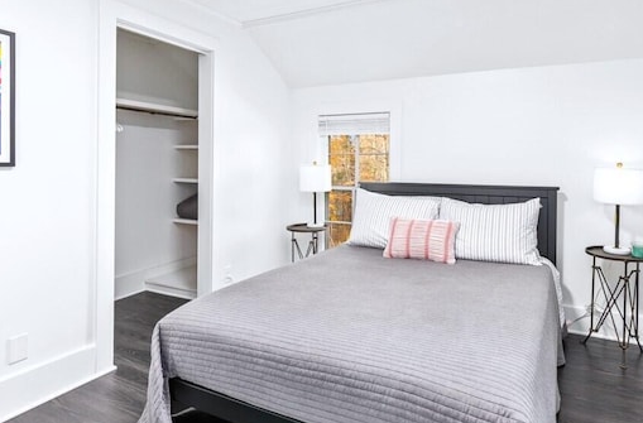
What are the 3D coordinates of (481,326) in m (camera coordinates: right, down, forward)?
(0.62, 0.44, 1.90)

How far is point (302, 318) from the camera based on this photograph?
6.41 feet

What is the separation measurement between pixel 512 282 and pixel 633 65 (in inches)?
73.0

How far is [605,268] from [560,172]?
0.73m

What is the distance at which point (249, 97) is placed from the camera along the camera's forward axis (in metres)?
3.95

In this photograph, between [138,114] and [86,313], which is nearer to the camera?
[86,313]

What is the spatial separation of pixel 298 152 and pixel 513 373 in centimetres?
330

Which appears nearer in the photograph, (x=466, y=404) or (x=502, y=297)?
(x=466, y=404)

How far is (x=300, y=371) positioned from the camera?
1701 mm

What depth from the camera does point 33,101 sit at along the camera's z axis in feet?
7.62

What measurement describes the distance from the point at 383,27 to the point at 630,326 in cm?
267

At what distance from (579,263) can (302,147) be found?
8.04 ft

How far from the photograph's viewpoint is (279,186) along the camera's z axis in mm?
4479

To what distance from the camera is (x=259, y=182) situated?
4.15 meters

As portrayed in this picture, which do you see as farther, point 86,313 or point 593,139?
point 593,139

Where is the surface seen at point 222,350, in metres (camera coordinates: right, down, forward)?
(-0.39, 0.54, 1.87)

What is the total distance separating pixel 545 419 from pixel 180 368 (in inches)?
53.4

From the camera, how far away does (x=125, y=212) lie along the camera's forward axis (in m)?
4.23

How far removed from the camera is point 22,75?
226 cm

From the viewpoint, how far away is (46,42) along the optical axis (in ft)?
7.75

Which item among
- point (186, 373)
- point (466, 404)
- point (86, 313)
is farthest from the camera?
point (86, 313)

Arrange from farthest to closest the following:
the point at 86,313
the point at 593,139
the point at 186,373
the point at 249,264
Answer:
the point at 249,264 > the point at 593,139 > the point at 86,313 > the point at 186,373

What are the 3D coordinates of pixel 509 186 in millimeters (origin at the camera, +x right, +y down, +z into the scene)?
(1390, -189, 3622)
